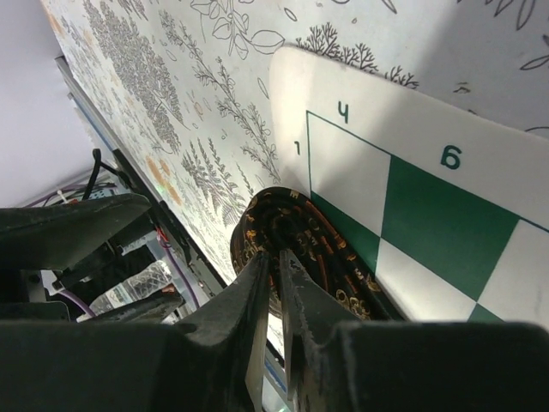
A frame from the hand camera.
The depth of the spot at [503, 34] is 7 centimeters.
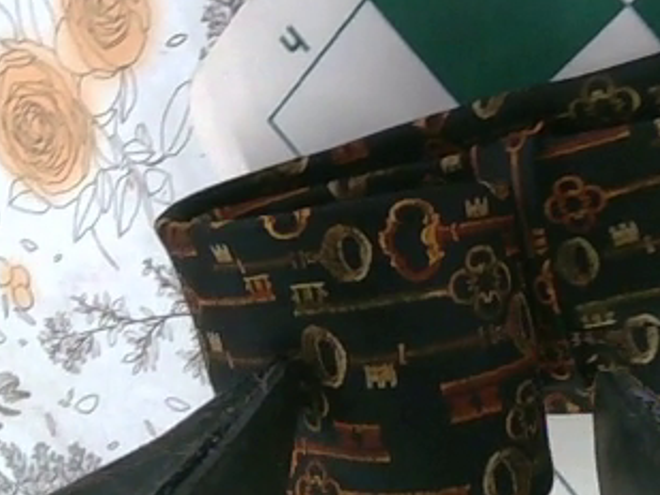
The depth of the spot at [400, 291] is 14 centimeters.
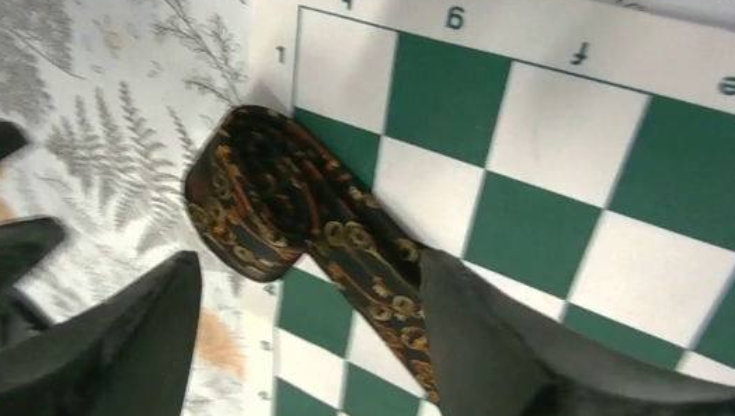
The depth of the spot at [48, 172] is 33 centimeters.
